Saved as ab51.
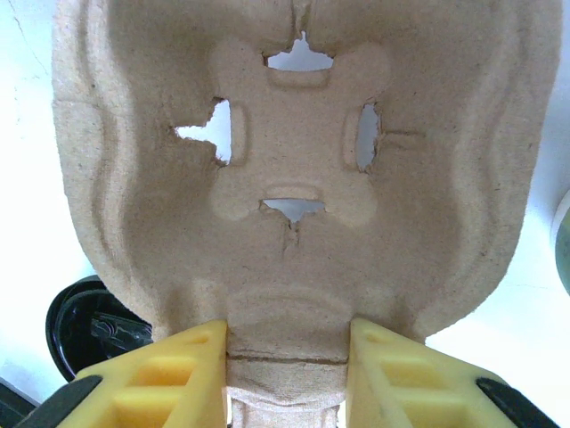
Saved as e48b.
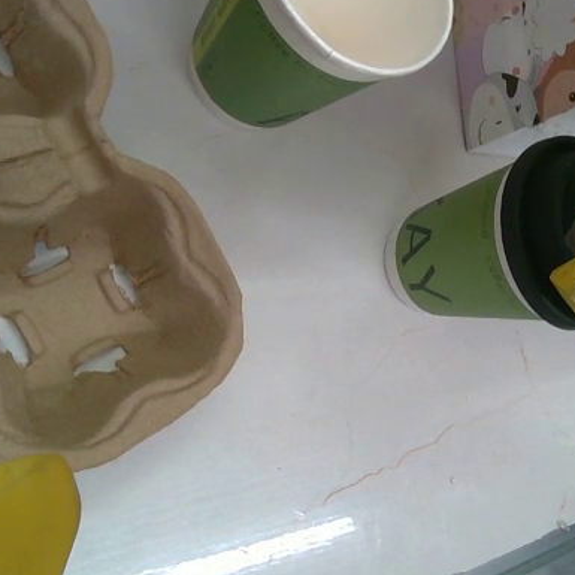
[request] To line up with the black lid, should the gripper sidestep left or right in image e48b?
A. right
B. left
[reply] A.
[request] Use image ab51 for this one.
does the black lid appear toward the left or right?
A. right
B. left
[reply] B.
